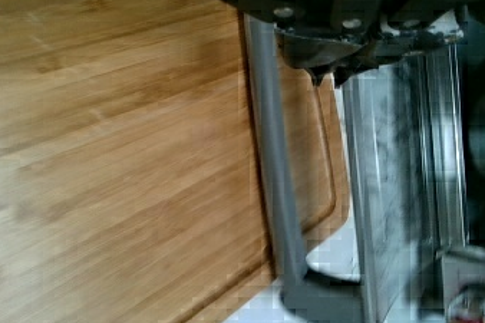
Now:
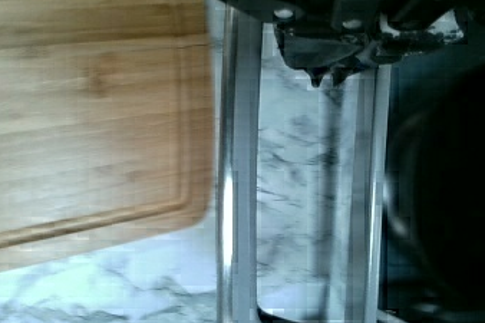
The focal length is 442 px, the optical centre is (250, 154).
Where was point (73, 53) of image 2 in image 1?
[233, 84]
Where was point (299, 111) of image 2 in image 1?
[382, 96]
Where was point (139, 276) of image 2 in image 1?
hidden
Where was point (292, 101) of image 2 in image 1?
[377, 88]
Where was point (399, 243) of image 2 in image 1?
out of view
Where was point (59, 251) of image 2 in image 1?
[257, 285]
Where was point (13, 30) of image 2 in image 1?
[181, 72]
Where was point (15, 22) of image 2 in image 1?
[180, 62]
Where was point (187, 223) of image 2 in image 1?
[338, 223]
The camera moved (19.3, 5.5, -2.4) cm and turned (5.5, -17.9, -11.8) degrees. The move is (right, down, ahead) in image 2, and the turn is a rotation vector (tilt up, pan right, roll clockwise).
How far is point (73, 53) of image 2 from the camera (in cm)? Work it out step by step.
Same point in image 1: (233, 84)
Lens distortion: small
Corrected for the turn = (233, 84) rotated by (-5.5, 17.9, 11.8) degrees = (384, 138)
Disparity in x = 384 - 73 = 311 px
Pixels from centre = 384 - 250 = 134 px
Depth = (focal length * move right - pixels from centre * move ahead) / disparity = (442 * 19.3 - 134 * (-2.4)) / 311 = (8530.6 - (-321.6)) / 311 = 8852.2 / 311 = 28.5 cm
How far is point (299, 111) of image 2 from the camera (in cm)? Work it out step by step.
Same point in image 1: (382, 96)
Lens distortion: small
Corrected for the turn = (382, 96) rotated by (-5.5, 17.9, 11.8) degrees = (558, 181)
Disparity in x = 558 - 299 = 259 px
Pixels from centre = 558 - 250 = 308 px
Depth = (focal length * move right - pixels from centre * move ahead) / disparity = (442 * 19.3 - 308 * (-2.4)) / 259 = (8530.6 - (-739.2)) / 259 = 9269.8 / 259 = 35.8 cm
